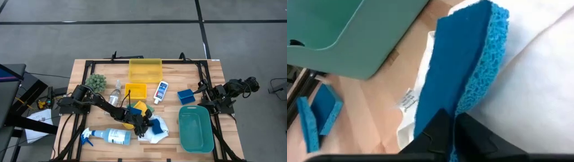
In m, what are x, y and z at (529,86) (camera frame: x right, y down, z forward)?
(0.074, 0.004, 0.131)

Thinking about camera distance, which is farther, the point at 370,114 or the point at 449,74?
the point at 370,114

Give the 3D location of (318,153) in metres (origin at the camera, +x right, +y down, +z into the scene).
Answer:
(-0.197, 0.128, 0.312)

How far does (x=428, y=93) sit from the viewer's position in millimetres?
127

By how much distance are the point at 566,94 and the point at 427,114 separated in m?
0.094

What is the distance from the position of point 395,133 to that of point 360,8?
0.479ft

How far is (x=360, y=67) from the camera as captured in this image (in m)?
0.255

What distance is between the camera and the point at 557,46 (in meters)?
0.128

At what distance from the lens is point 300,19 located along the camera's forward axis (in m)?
0.312

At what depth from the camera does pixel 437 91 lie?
115 millimetres

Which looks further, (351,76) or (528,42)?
(351,76)

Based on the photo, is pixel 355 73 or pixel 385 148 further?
pixel 355 73

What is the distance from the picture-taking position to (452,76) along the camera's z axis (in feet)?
0.332

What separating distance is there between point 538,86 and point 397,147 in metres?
0.151

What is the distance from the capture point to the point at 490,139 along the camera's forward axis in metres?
0.067

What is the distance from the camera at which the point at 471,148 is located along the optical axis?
0.068 m

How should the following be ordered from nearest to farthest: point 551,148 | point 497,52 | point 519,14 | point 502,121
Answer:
point 497,52 → point 551,148 → point 502,121 → point 519,14

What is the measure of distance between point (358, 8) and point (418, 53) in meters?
0.084

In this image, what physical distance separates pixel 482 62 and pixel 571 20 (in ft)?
0.312

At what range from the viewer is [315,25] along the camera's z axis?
0.327 metres

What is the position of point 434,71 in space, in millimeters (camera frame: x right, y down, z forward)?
(3, -6, 125)

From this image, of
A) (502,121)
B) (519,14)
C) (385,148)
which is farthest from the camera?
(385,148)

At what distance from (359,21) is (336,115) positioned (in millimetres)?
184
